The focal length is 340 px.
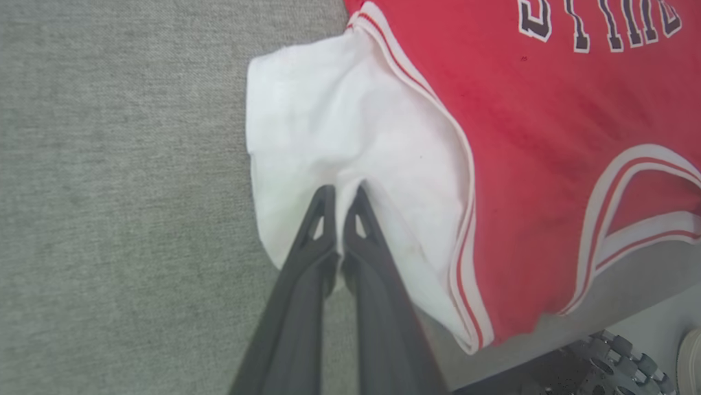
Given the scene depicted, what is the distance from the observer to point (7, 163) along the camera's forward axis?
0.368ft

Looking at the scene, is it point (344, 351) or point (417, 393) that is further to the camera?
point (344, 351)

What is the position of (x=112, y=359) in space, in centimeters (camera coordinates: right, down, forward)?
(-8.7, 5.9, 12.4)

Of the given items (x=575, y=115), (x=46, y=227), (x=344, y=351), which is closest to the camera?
(x=46, y=227)

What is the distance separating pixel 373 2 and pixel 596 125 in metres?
0.150

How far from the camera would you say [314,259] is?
7.4 cm

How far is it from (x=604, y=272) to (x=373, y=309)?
20.4cm

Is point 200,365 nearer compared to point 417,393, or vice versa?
point 417,393

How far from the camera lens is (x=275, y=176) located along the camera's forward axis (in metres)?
0.135

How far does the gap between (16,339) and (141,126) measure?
0.280 ft

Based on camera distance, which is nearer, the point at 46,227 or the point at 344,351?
the point at 46,227

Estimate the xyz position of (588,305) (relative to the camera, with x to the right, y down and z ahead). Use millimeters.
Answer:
(144, 65, 204)

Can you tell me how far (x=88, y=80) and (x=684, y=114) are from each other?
0.346 metres

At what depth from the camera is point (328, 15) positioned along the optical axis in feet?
0.482

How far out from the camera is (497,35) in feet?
0.554

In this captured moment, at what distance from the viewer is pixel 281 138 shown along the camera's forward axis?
0.441ft

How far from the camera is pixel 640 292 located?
0.219 metres

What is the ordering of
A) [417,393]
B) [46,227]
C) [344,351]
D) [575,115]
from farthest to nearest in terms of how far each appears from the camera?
[575,115] → [344,351] → [46,227] → [417,393]

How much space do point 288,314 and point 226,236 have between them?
0.081m

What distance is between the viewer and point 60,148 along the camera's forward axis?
0.383 ft

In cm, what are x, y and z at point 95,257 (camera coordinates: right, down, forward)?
(-9.2, 2.2, 12.1)

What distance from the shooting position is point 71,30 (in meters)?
0.117
